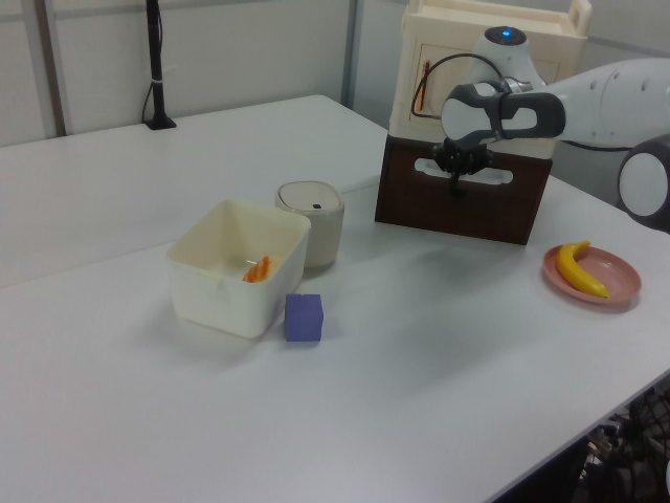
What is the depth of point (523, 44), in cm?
101.4
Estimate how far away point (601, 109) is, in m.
0.79
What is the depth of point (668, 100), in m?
0.71
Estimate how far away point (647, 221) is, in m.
0.68
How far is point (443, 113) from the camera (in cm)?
102.1
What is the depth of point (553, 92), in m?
0.84
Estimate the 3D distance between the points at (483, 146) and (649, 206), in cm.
54.7
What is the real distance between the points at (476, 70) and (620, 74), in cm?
31.7
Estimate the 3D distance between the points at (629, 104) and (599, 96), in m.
0.05
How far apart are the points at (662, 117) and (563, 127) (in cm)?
13.9
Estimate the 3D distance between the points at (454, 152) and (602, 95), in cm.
46.0
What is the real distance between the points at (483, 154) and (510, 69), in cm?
24.0
